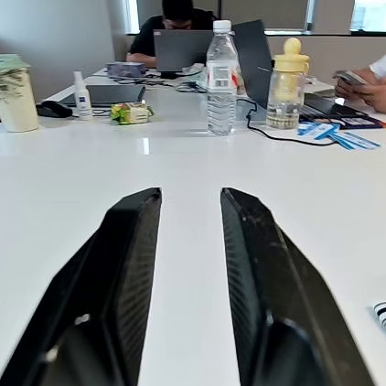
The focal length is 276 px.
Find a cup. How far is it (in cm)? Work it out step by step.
Pixel: (12, 92)
Endpoints: (1, 54), (15, 132)
Size in the image = sqrt((15 - 1)**2 + (132 - 54)**2) = 79 px
True size ~ 16.6 cm
Depth = focal length * true size / size in the image = 276 * 16.6 / 79 = 58.0 cm
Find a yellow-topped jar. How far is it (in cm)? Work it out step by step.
Pixel: (286, 87)
Endpoints: (271, 82), (302, 85)
Size in the image = sqrt((302 - 271)**2 + (85 - 82)**2) = 31 px
True size ~ 7.1 cm
Depth = focal length * true size / size in the image = 276 * 7.1 / 31 = 63.2 cm
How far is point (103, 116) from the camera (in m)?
0.76
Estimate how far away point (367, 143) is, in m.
0.59
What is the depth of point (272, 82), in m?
0.66
